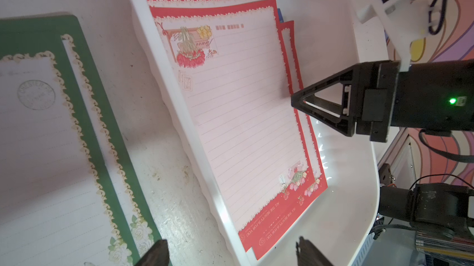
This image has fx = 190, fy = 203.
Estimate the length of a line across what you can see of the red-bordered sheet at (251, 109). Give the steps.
True span: about 27.8 cm
Edge pixels: (213, 7), (293, 222)
Span in the image = sqrt((293 - 213)^2 + (222 - 7)^2) = 229 px
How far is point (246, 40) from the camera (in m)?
0.23
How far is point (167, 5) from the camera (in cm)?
17.4
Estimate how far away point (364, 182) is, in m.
0.29
